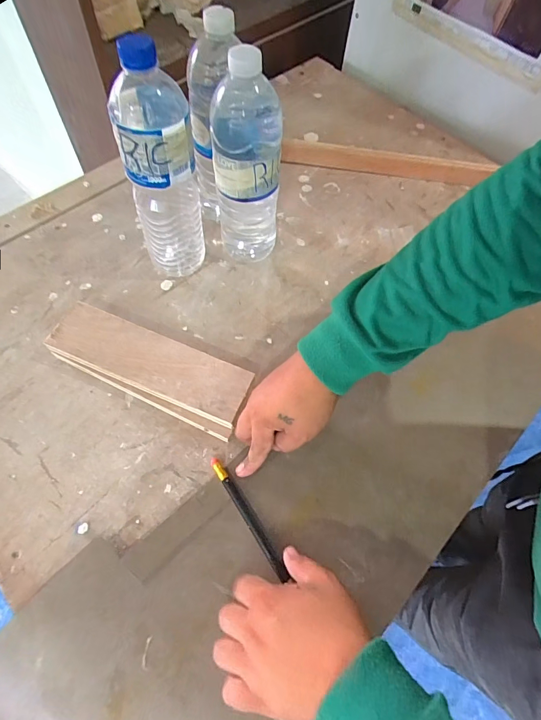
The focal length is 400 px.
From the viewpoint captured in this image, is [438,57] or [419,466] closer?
[419,466]

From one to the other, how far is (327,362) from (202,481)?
19.4 centimetres

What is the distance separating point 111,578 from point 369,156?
0.681m

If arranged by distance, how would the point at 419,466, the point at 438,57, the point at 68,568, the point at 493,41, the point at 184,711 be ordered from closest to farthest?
the point at 184,711, the point at 68,568, the point at 419,466, the point at 493,41, the point at 438,57

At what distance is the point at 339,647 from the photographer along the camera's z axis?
27.5cm

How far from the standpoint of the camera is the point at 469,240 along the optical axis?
302 mm

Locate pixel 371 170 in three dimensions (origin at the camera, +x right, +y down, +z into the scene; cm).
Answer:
(16.9, -31.7, 66.4)

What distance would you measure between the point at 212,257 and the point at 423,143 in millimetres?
457

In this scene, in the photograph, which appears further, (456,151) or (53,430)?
(456,151)

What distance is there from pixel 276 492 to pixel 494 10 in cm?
77.2

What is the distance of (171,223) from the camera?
470 millimetres

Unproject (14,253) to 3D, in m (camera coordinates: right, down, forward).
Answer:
(-0.366, -0.152, 0.567)

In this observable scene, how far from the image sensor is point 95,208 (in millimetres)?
613

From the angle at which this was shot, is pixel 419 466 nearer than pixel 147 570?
No

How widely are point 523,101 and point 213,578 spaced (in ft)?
2.839

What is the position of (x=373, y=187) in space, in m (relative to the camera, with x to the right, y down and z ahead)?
(0.170, -0.284, 0.653)

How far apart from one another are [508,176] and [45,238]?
0.586 m

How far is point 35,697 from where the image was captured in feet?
1.113

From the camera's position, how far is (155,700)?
330 mm

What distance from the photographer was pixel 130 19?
0.754 metres

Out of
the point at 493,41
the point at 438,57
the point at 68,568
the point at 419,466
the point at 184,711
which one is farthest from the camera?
the point at 438,57

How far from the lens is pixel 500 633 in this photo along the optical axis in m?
0.444

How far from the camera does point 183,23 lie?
78.1cm
